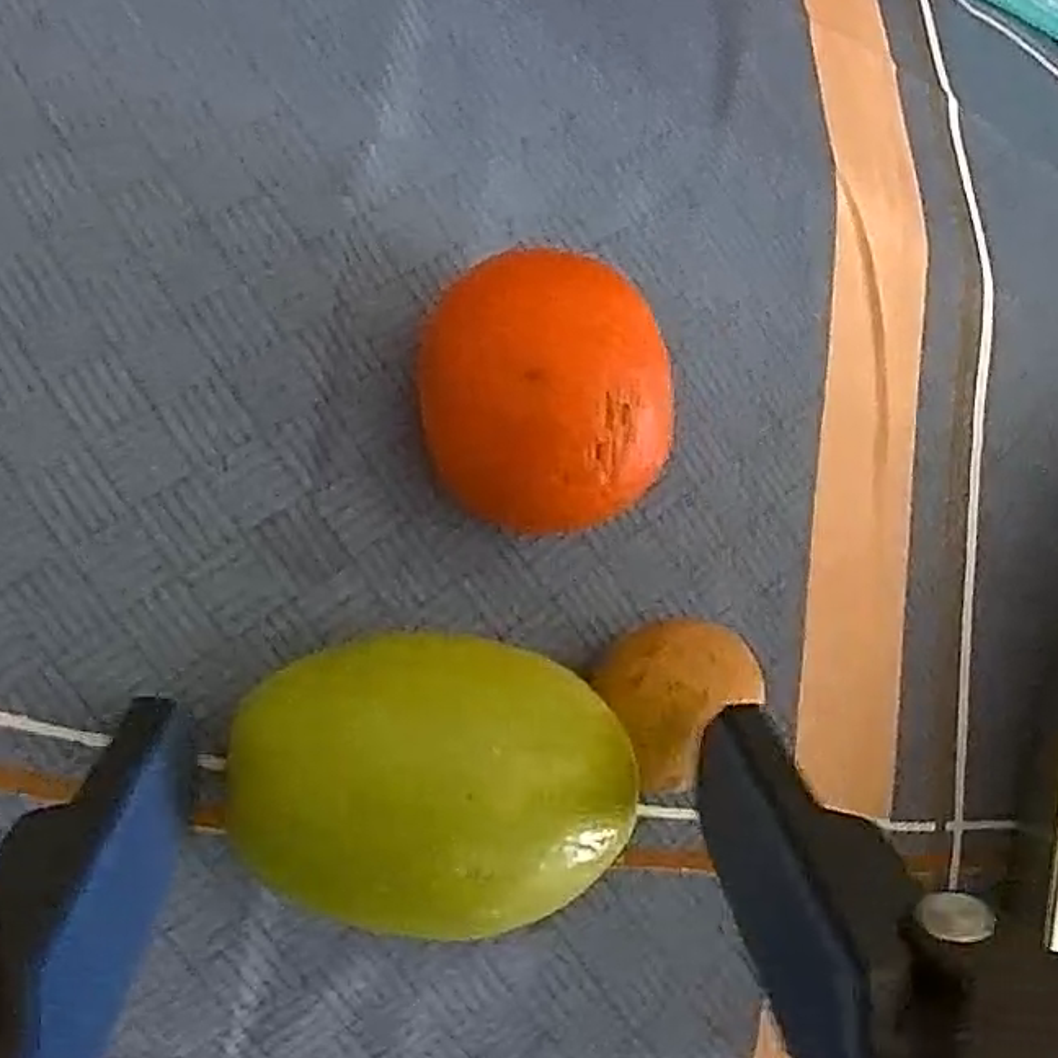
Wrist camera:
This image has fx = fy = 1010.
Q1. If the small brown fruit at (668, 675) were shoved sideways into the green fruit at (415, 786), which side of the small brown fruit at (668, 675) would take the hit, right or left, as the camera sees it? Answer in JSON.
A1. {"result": "left"}

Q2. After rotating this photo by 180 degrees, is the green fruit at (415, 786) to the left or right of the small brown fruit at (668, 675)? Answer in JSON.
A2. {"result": "right"}

